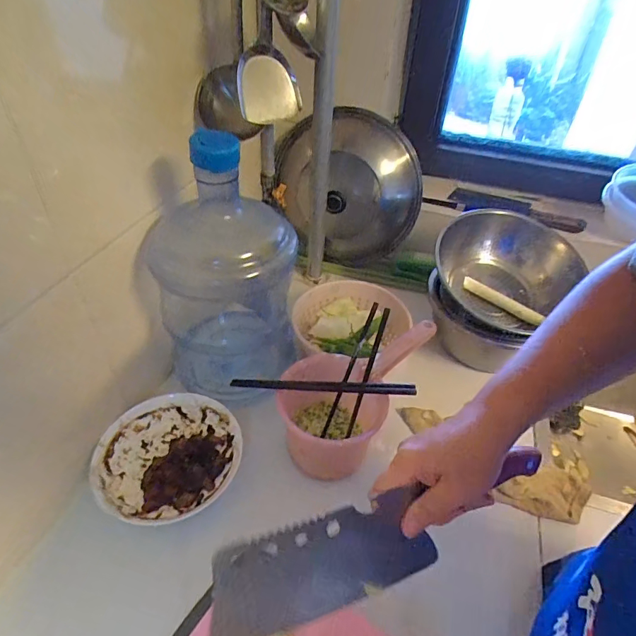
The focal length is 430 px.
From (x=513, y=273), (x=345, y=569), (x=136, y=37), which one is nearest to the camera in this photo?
(x=345, y=569)

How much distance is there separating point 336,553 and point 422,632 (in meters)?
0.274

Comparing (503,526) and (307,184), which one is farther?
(307,184)

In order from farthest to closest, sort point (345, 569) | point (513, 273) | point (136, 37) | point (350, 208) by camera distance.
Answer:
point (350, 208)
point (513, 273)
point (136, 37)
point (345, 569)

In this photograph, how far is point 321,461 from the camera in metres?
0.558

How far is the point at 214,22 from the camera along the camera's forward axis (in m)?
0.585

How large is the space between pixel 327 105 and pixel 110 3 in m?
0.342

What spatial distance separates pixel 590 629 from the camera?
0.260 meters

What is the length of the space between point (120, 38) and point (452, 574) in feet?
2.928

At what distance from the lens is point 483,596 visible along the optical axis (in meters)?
0.532

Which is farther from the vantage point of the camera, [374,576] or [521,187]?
[521,187]

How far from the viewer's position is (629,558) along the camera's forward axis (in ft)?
0.788

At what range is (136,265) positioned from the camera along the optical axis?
0.581 meters

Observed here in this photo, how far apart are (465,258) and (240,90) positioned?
0.490 meters

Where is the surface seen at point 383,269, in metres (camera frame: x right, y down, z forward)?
(0.146, -0.108, 0.961)

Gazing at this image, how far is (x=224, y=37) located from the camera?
1.942 ft

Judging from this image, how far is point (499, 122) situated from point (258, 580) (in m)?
1.293

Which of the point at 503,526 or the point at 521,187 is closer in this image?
the point at 503,526

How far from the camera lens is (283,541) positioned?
0.979 ft

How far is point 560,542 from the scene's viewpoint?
561mm

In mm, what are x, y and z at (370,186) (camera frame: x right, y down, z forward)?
(108, -268, 879)

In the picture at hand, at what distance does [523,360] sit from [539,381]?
0.020 meters

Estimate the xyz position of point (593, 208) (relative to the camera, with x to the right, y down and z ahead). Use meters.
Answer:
(0.569, -0.226, 0.887)
